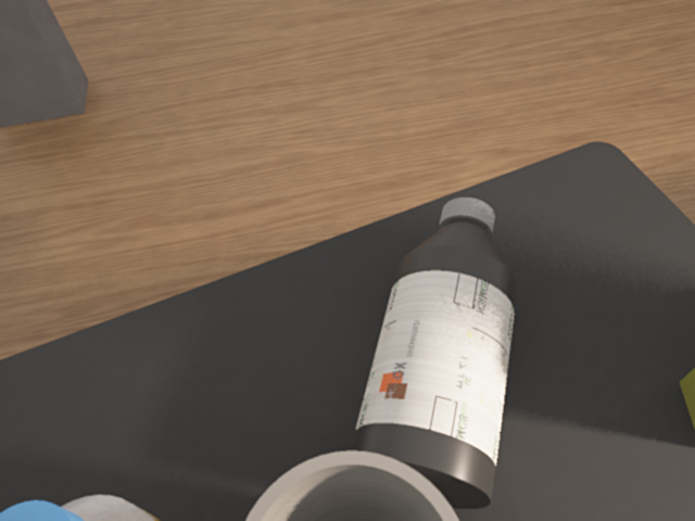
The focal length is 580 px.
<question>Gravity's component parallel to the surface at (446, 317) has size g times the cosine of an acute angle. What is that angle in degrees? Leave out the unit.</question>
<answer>88</answer>
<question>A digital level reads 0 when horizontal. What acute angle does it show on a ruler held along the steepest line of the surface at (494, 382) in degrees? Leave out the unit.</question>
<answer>53</answer>
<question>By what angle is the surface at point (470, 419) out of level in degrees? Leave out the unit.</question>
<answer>32</answer>
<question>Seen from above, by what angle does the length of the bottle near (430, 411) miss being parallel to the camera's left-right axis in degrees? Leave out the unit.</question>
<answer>75</answer>
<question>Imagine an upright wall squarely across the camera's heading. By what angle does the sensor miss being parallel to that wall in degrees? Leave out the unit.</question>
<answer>56</answer>
